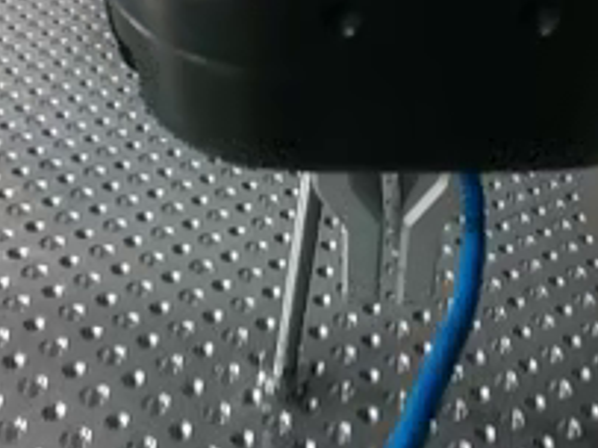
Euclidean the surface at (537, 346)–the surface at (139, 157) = 8 inches
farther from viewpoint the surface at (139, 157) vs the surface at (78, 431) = The surface at (139, 157)
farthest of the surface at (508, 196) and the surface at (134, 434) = The surface at (508, 196)
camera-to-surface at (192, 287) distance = 14 inches
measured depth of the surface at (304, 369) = 12 inches
